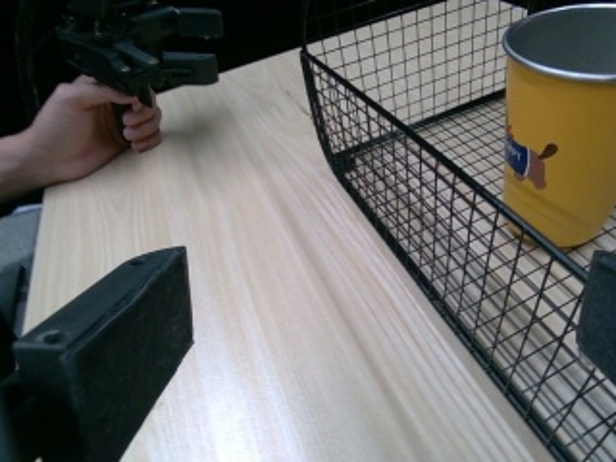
Where in the image do you see the cup, and how far from the camera (in cm)? If it isn't there, say "absent". <591, 126>, 17.4cm
Which one is deeper in the image, point <486, 193> or point <395, 39>? Reply in plain English. Between point <395, 39> and point <486, 193>, the greater distance from the camera belongs to point <395, 39>.
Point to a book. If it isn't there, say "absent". absent
